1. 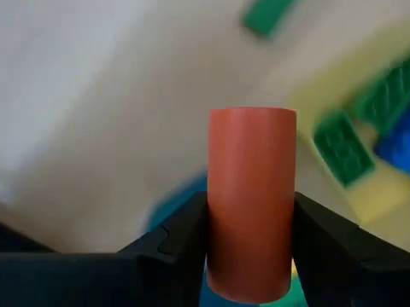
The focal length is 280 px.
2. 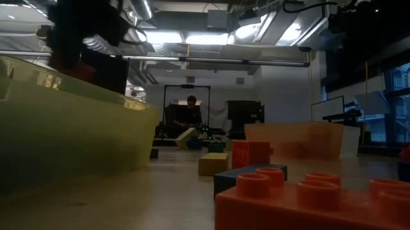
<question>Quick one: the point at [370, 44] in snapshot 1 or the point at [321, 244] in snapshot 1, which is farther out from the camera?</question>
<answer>The point at [370, 44] in snapshot 1</answer>
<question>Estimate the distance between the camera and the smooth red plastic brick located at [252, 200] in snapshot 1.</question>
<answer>Around 79 mm</answer>
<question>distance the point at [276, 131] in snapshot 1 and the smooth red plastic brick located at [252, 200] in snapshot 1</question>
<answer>Around 21 mm</answer>
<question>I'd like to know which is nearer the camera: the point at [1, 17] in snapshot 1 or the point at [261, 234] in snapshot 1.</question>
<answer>The point at [261, 234] in snapshot 1</answer>
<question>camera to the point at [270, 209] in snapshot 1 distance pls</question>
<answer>Around 79 mm</answer>
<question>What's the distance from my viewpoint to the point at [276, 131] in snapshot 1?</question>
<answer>Around 79 mm</answer>
